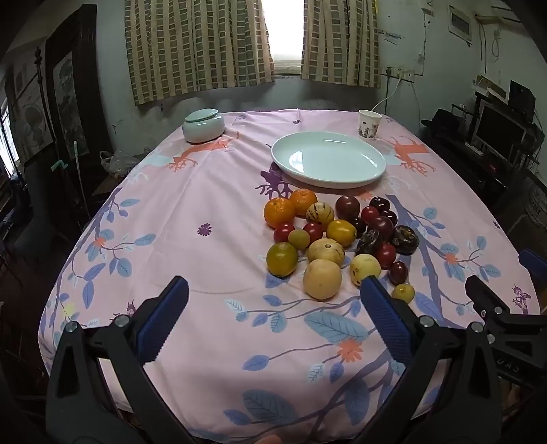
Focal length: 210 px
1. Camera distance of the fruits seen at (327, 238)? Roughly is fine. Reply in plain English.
26 cm.
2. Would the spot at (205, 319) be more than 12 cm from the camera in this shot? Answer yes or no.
Yes
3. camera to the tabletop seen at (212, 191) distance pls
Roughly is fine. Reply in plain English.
I'd estimate 39 cm.
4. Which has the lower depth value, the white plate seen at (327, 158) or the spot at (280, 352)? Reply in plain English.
The spot at (280, 352), it seems.
